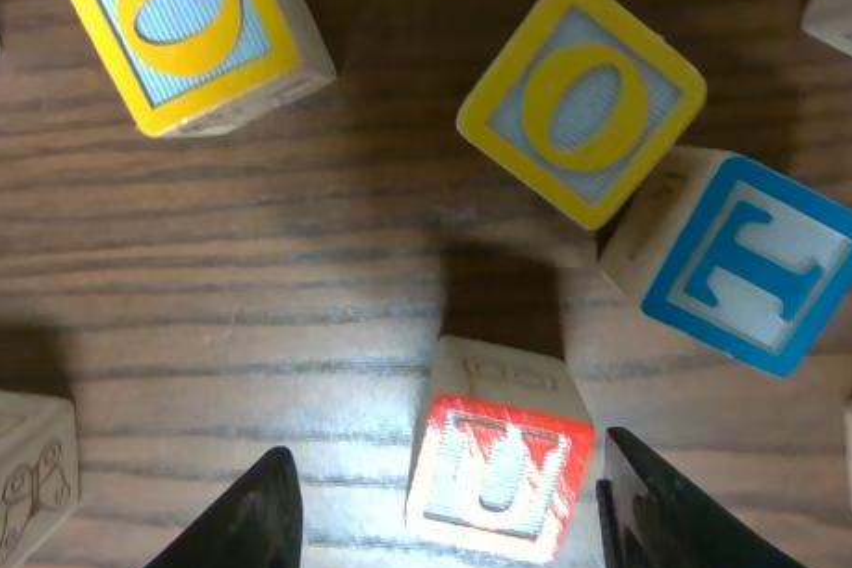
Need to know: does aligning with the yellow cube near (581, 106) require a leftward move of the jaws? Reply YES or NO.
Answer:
NO.
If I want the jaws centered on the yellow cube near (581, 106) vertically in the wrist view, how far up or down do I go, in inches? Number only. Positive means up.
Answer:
+2.2
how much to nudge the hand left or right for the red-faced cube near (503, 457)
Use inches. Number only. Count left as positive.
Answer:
-0.5
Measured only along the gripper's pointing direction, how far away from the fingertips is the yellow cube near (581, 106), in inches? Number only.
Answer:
1.0
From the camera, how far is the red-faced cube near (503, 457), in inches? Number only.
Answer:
4.3
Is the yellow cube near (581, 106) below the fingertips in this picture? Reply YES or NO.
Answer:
NO.
